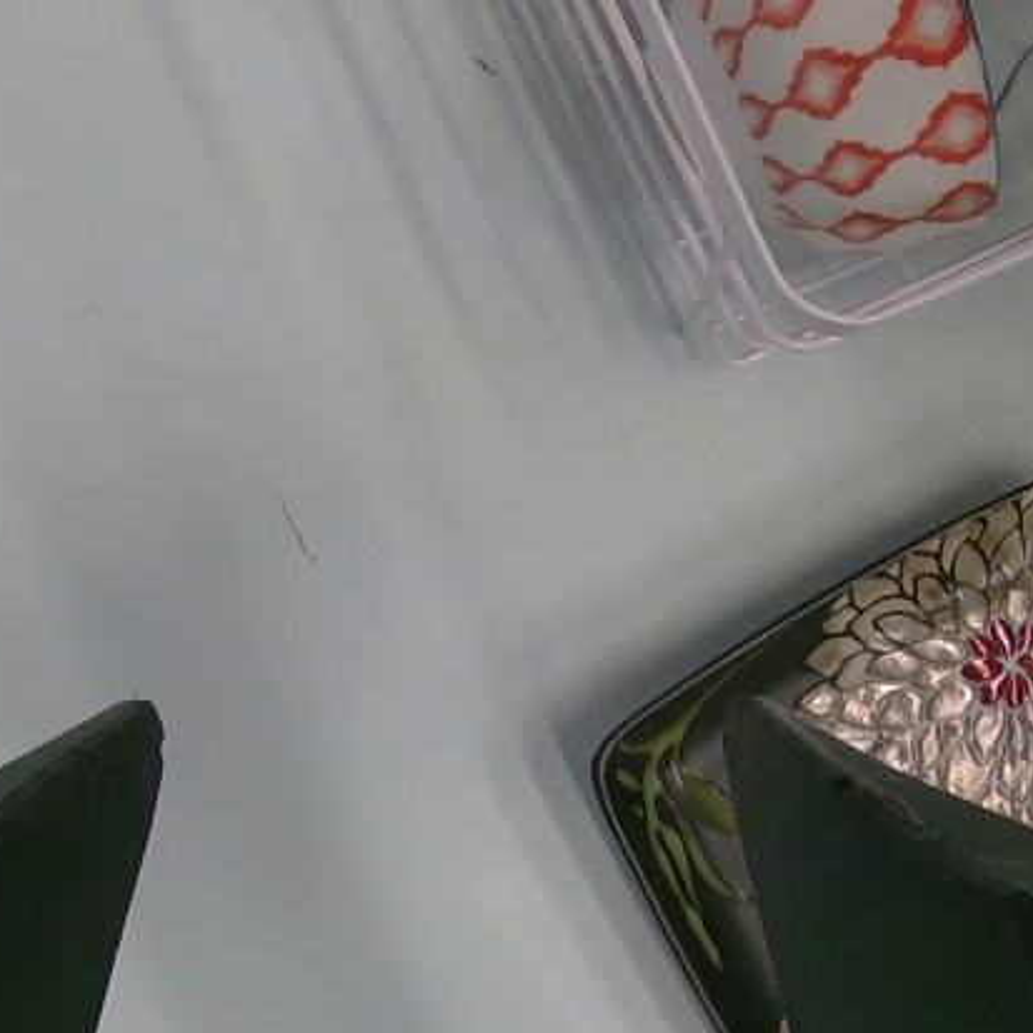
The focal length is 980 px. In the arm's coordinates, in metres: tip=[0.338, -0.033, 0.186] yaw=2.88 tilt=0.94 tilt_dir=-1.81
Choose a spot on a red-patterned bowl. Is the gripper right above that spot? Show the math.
Red-patterned bowl: at (869, 106)
Spot straight below the gripper: (460, 693)
Error right in the image ≈ 0.094 m
Error up in the image ≈ 0.133 m
Image right, in the arm's axes = (cos(yaw), sin(yaw)) = (cos(2.88), sin(2.88)) = (-0.966, 0.259)
Image up, in the arm's axes = (-sin(yaw), cos(yaw)) = (-0.259, -0.966)
Move = error right × image right + error up × image up = 0.094 × (-0.966, 0.259) + 0.133 × (-0.259, -0.966) = (-0.125, -0.104) m
Target = tip + move = (0.338, -0.033) + (-0.125, -0.104) = (0.213, -0.137) m
Length of the move = √((-0.125)² + (-0.104)²) = 0.163 m
Lined up (within 0.02 m)? 0.163 ≥ 0.02, so no
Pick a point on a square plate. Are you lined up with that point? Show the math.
Square plate: at (1029, 661)
Spot straight below the gripper: (460, 693)
Error right in the image ≈ 0.188 m
Error up in the image ≈ 0.010 m
Image right, in the arm's axes = (cos(yaw), sin(yaw)) = (cos(2.88), sin(2.88)) = (-0.966, 0.259)
Image up, in the arm's axes = (-sin(yaw), cos(yaw)) = (-0.259, -0.966)
Move = error right × image right + error up × image up = 0.188 × (-0.966, 0.259) + 0.010 × (-0.259, -0.966) = (-0.184, 0.039) m
Target = tip + move = (0.338, -0.033) + (-0.184, 0.039) = (0.154, 0.006) m
Length of the move = √((-0.184)² + 0.039²) = 0.188 m
Lined up (within 0.02 m)? 0.188 ≥ 0.02, so no
